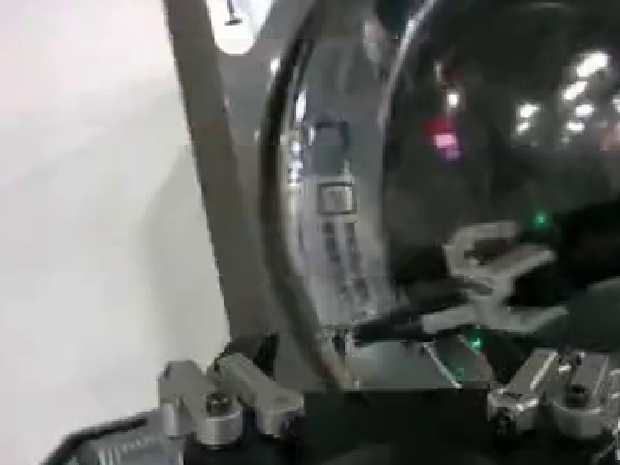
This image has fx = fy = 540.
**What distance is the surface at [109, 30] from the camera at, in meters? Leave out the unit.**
1.344

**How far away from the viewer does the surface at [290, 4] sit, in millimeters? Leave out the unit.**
479

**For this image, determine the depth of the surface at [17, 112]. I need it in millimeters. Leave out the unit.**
1353

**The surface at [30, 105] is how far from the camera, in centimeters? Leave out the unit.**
135.2

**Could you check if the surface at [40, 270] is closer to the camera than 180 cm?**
Yes.

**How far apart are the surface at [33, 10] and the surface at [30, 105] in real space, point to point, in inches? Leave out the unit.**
9.2

